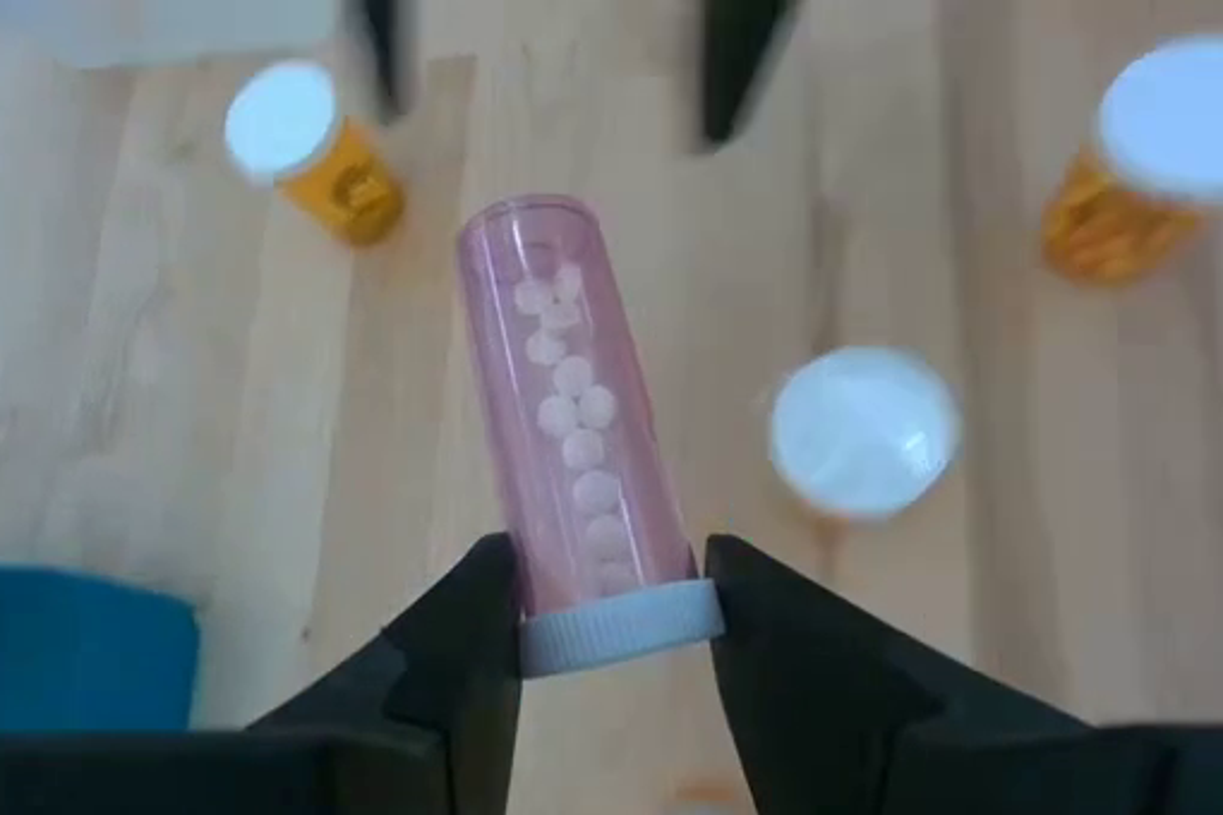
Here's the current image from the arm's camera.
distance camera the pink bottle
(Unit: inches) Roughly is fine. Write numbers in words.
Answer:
four inches
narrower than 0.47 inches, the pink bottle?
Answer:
no
